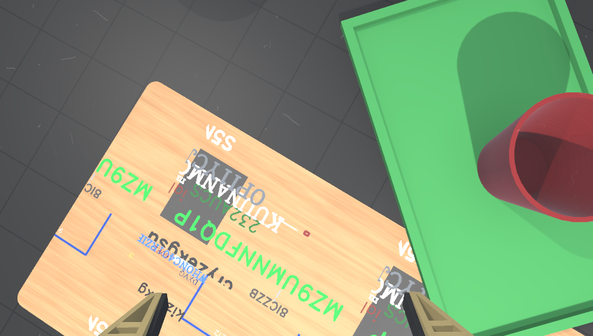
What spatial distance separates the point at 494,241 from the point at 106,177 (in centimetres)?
31.7

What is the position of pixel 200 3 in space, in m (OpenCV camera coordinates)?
(-0.082, -0.140, 0.358)

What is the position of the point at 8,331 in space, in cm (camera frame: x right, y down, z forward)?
(-23.7, 13.4, 34.5)

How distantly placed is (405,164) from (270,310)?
158 millimetres

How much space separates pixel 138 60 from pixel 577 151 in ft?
1.131

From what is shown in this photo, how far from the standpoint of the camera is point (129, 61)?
1.173ft

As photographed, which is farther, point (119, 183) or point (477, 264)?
point (119, 183)

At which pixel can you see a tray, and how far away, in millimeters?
[438, 138], 334 millimeters

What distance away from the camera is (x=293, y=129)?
13.57 inches

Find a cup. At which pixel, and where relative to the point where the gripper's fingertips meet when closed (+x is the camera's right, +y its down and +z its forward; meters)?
(545, 159), offset (0.195, -0.050, 0.183)

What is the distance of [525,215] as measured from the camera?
325 mm

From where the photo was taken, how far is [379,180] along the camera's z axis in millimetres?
337

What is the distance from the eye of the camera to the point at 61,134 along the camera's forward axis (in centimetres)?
35.6

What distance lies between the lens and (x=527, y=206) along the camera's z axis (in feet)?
0.855

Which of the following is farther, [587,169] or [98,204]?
[98,204]

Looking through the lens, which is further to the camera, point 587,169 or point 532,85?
point 532,85

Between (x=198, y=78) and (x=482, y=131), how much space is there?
0.235 metres

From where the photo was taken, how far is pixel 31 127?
358mm

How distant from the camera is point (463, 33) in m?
0.339
